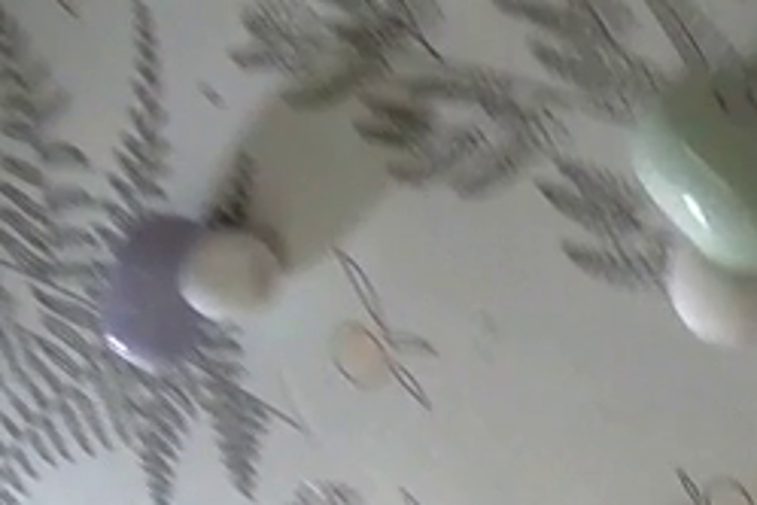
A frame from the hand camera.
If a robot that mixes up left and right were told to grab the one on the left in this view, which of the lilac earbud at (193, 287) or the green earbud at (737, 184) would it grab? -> the green earbud
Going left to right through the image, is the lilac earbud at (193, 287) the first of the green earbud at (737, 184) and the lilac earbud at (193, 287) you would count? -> yes
